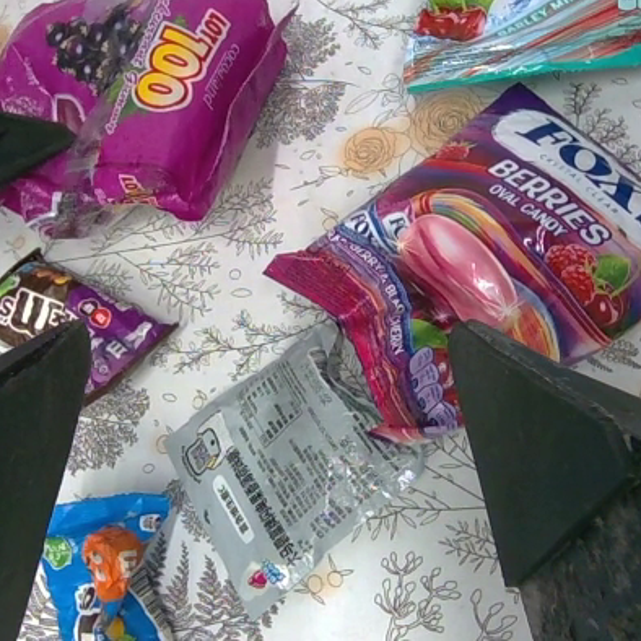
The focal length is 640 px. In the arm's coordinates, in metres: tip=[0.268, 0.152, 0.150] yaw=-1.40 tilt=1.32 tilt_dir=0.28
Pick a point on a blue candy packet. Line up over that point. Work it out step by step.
Blue candy packet: at (98, 536)
Going straight down, the gripper lands at: (386, 417)
Offset right in the picture ≈ -0.125 m
Offset up in the picture ≈ -0.042 m
Picture right, in the arm's axes = (cos(yaw), sin(yaw)) = (cos(-1.40), sin(-1.40)) = (0.170, -0.985)
Picture up, in the arm's axes = (-sin(yaw), cos(yaw)) = (0.985, 0.170)
Move = offset right · picture right + offset up · picture up = -0.125 · (0.170, -0.985) + (-0.042) · (0.985, 0.170) = (-0.063, 0.116) m
Goal = tip + move = (0.268, 0.152) + (-0.063, 0.116) = (0.205, 0.268) m
Distance to move = √((-0.063)² + 0.116²) = 0.132 m
Lined up already (within 0.02 m)? 0.132 ≥ 0.02, so no
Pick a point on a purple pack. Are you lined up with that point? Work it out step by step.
Purple pack: at (36, 298)
Going straight down, the gripper lands at: (386, 417)
Offset right in the picture ≈ -0.185 m
Offset up in the picture ≈ 0.075 m
Picture right, in the arm's axes = (cos(yaw), sin(yaw)) = (cos(-1.40), sin(-1.40)) = (0.170, -0.985)
Picture up, in the arm's axes = (-sin(yaw), cos(yaw)) = (0.985, 0.170)
Move = offset right · picture right + offset up · picture up = -0.185 · (0.170, -0.985) + 0.075 · (0.985, 0.170) = (0.042, 0.195) m
Goal = tip + move = (0.268, 0.152) + (0.042, 0.195) = (0.310, 0.347) m
Distance to move = √(0.042² + 0.195²) = 0.199 m
Lined up (within 0.02 m)? 0.199 ≥ 0.02, so no
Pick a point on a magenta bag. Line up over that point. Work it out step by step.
Magenta bag: at (160, 75)
Going straight down, the gripper lands at: (386, 417)
Offset right in the picture ≈ -0.085 m
Offset up in the picture ≈ 0.156 m
Picture right, in the arm's axes = (cos(yaw), sin(yaw)) = (cos(-1.40), sin(-1.40)) = (0.170, -0.985)
Picture up, in the arm's axes = (-sin(yaw), cos(yaw)) = (0.985, 0.170)
Move = offset right · picture right + offset up · picture up = -0.085 · (0.170, -0.985) + 0.156 · (0.985, 0.170) = (0.139, 0.110) m
Goal = tip + move = (0.268, 0.152) + (0.139, 0.110) = (0.407, 0.262) m
Distance to move = √(0.139² + 0.110²) = 0.177 m
Lined up already (within 0.02 m)? 0.177 ≥ 0.02, so no
